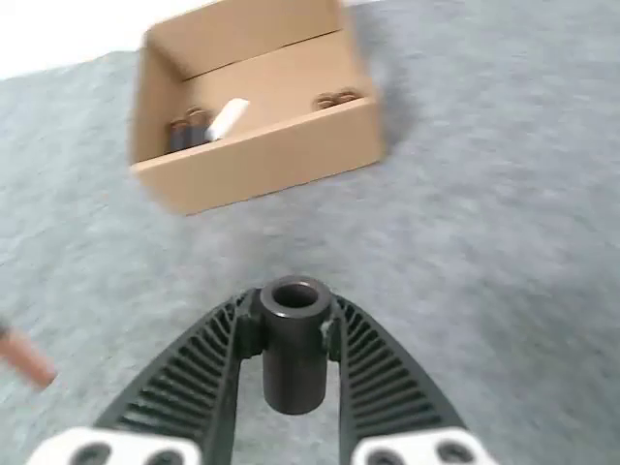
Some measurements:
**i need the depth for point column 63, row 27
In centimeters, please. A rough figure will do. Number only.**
53

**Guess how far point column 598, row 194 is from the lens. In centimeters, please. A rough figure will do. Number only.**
30

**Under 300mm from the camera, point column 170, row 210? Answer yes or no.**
no

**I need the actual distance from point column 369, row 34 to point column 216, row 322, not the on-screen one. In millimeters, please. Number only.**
406

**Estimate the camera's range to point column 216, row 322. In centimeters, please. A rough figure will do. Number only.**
11

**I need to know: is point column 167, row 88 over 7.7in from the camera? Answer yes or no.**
yes

